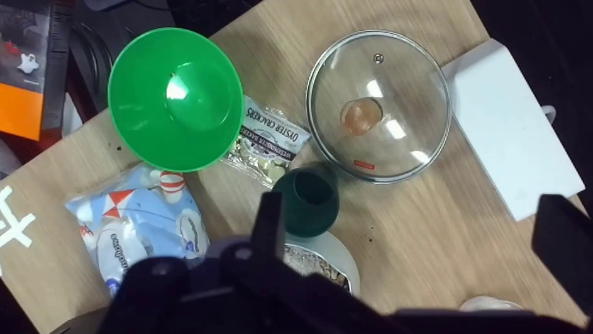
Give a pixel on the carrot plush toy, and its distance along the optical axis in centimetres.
I can't tell, because I don't see any carrot plush toy.
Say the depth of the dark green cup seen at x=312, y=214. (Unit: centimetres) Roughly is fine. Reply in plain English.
The dark green cup seen at x=312, y=214 lies at roughly 51 centimetres from the camera.
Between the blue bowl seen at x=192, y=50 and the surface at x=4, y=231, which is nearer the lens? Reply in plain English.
This image doesn't seem to have a blue bowl in it.
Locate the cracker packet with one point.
x=264, y=141
